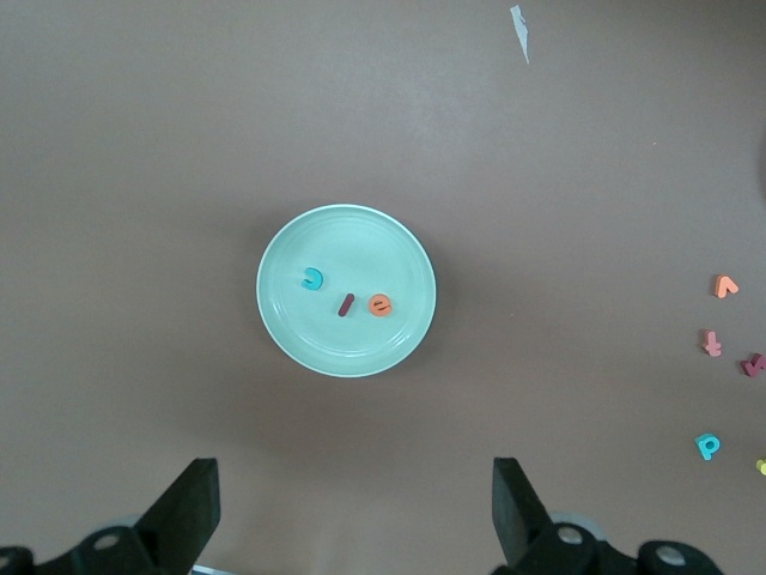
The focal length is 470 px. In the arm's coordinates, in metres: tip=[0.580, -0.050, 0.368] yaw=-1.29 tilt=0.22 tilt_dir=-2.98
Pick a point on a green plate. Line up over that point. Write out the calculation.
Green plate: at (365, 254)
Going straight down, the gripper lands at: (385, 249)
Gap right in the image ≈ -0.021 m
Gap up in the image ≈ -0.005 m
Image right, in the arm's axes = (cos(yaw), sin(yaw)) = (cos(-1.29), sin(-1.29)) = (0.277, -0.961)
Image up, in the arm's axes = (-sin(yaw), cos(yaw)) = (0.961, 0.277)
Move = gap right × image right + gap up × image up = -0.021 × (0.277, -0.961) + (-0.005) × (0.961, 0.277) = (-0.011, 0.019) m
Goal = tip + move = (0.580, -0.050) + (-0.011, 0.019) = (0.569, -0.031) m
Length of the move = √((-0.011)² + 0.019²) = 0.022 m
Lined up before the move (within 0.02 m)? 0.022 ≥ 0.02, so no
